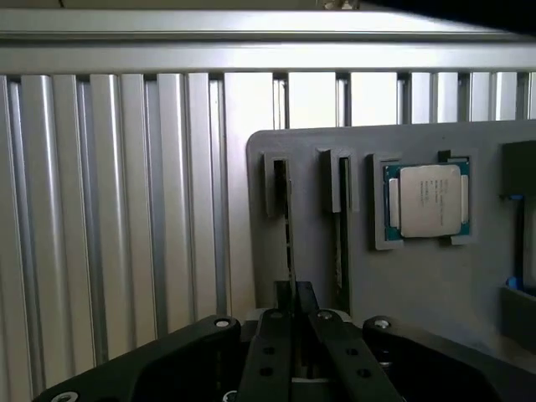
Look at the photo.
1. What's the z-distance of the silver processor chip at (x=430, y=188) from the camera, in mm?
around 191 mm
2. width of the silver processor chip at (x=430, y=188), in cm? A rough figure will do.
around 4 cm
